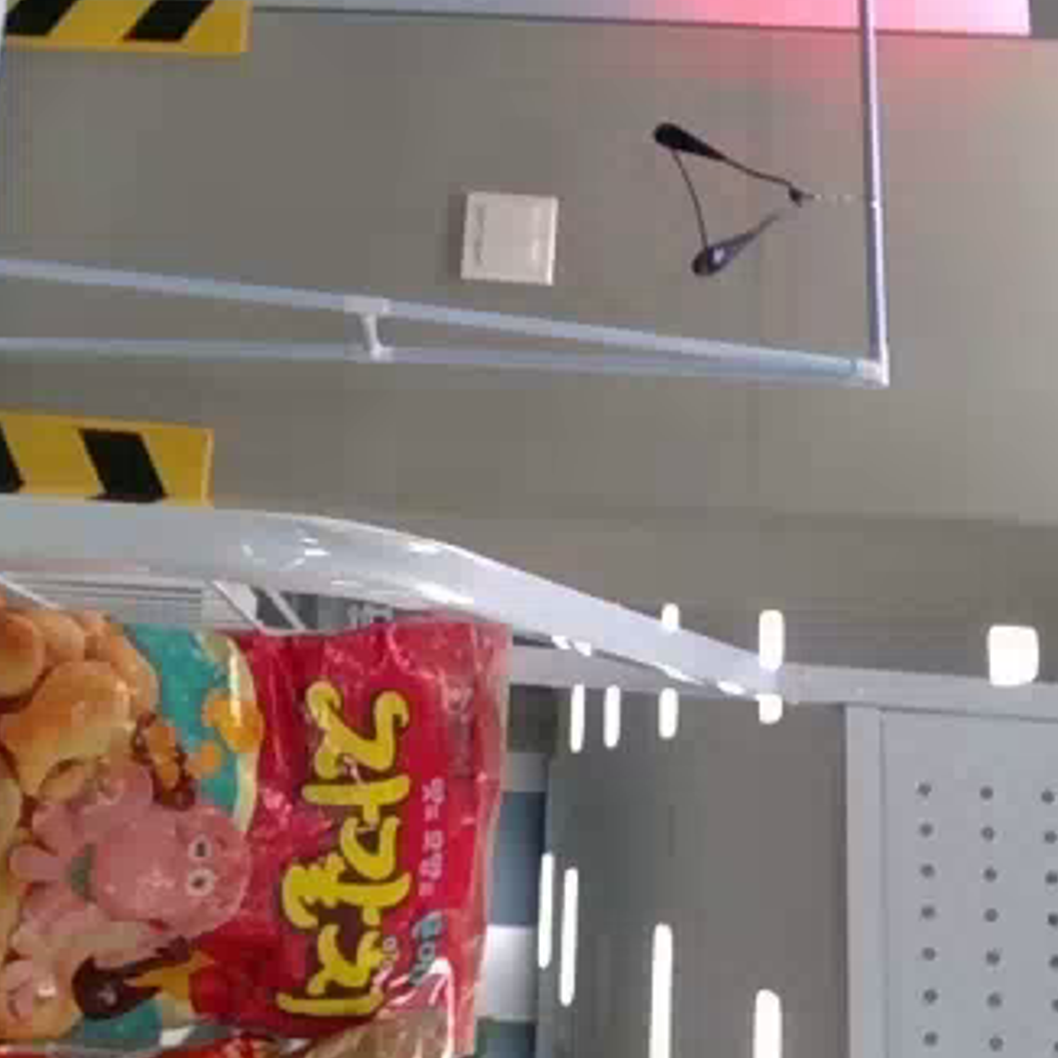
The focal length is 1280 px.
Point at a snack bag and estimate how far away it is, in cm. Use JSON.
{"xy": [232, 832], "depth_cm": 44.7}
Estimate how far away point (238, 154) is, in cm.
175.2
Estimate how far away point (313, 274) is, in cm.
169.3
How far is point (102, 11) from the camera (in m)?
1.829
